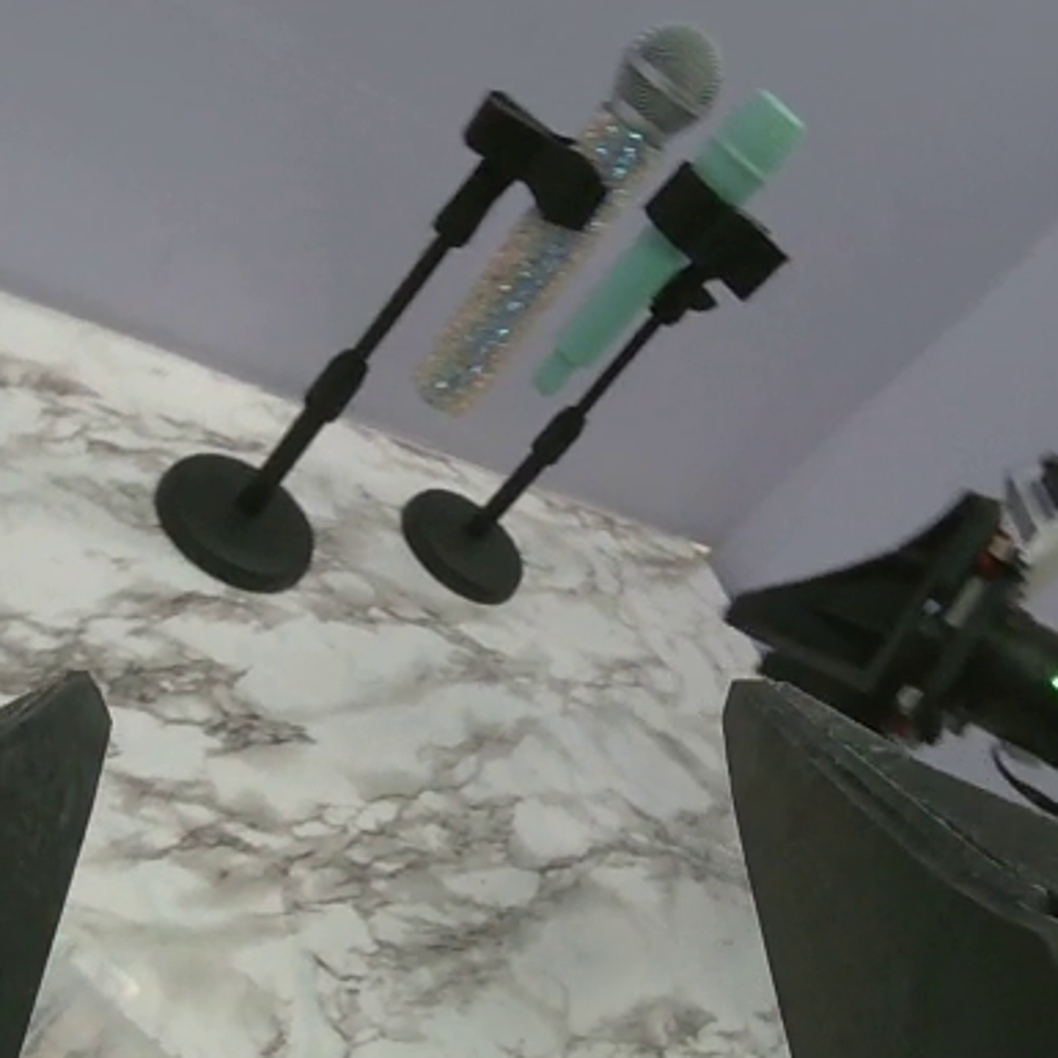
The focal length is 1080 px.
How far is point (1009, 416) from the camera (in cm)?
96.0
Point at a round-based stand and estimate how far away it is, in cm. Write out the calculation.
Pixel: (254, 548)
Opposite edges: (162, 476), (305, 568)
Size in the image = √((305 - 162)² + (568 - 476)²) = 170 px
Actual size ≈ 10.6 cm
Depth = focal length · actual size / size in the image = 1080 · 10.6 / 170 = 67.3 cm
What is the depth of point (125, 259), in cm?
74.0
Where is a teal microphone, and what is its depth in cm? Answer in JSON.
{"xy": [754, 141], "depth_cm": 63.9}
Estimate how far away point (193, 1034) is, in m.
0.461
